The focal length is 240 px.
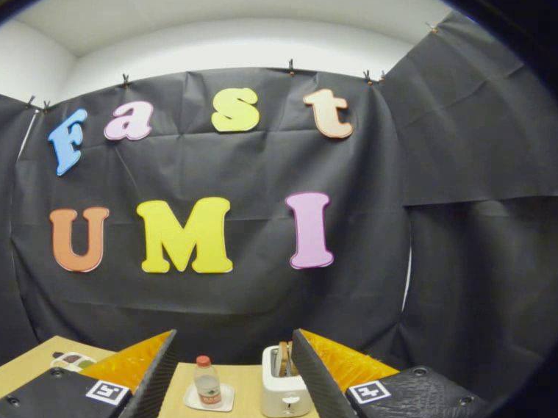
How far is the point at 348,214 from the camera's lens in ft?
2.746

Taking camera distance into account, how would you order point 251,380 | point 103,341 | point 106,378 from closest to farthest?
point 106,378 < point 251,380 < point 103,341

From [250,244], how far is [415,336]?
0.768m

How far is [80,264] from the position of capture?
675 mm

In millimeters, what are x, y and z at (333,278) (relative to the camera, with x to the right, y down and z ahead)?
(204, 281, 808)

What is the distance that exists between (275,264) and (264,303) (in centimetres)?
16.6

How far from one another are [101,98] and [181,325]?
1.285 metres

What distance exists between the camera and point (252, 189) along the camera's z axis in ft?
2.743

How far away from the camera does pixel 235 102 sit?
0.892m

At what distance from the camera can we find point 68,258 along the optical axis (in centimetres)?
66.4

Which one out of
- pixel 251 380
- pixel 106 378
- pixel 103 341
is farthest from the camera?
pixel 103 341

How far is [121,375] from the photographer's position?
6.0 centimetres

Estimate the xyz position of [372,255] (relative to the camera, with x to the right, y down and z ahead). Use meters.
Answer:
(0.349, 0.183, 0.809)

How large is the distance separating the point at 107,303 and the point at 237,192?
2.361 ft

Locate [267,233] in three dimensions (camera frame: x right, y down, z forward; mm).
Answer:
(-37, 95, 810)

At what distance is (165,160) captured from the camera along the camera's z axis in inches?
31.75

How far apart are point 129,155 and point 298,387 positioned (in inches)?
40.44

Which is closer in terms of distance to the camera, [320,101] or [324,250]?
[324,250]

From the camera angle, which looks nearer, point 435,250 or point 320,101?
point 435,250

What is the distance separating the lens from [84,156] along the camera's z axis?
75.4 cm

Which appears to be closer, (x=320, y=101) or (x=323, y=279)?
(x=323, y=279)

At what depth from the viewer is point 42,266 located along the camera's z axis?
61.5cm

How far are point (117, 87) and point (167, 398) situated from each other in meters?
1.497
